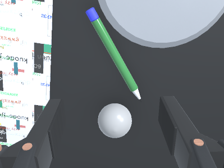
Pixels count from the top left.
Is it the ball at pixel [114, 120] or the point at [63, 144] that's closer to the camera?
Answer:
ball at pixel [114, 120]
Is the point at [51, 3] in front of the can at pixel [164, 1], as seen from the camera? True or false?
Answer:
False
Tell me the distance from the camera to the point at [152, 162]. Use cm. Leave out the unit.
Answer:
29.6
At what distance from the camera does the pen at pixel [112, 51] appear? Use cm. Leave out the unit.
Answer:
21.9
